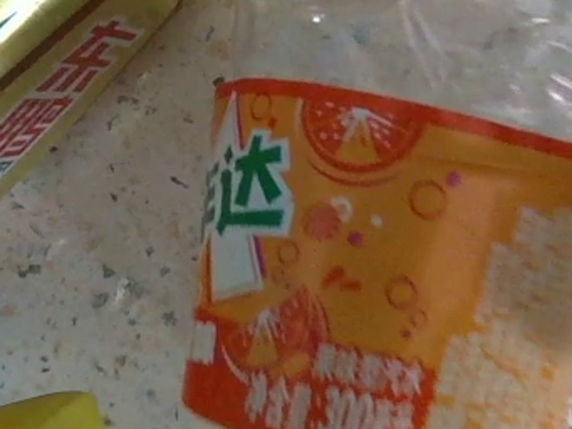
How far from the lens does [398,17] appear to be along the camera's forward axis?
0.248ft

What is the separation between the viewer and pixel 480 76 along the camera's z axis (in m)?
0.072

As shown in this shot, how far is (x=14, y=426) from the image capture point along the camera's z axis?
0.084m

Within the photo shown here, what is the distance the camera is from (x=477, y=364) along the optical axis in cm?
7.3

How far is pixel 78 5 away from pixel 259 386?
0.052 meters

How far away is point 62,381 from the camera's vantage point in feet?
0.469

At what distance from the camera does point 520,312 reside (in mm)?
73

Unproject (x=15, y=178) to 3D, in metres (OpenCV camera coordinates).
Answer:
(-0.045, -0.006, 0.118)

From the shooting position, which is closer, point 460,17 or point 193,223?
point 460,17

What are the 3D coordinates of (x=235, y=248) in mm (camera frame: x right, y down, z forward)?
(-6, 4, 79)

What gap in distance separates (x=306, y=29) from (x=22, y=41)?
0.035 metres

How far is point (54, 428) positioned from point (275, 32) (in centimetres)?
5.7

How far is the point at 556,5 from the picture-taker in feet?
0.258

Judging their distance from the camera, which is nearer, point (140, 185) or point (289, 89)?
point (289, 89)

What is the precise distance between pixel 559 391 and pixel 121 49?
3.15 inches

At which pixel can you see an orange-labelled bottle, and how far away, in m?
(406, 294), 0.071 m

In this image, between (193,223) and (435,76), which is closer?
(435,76)

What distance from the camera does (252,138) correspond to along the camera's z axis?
80 millimetres
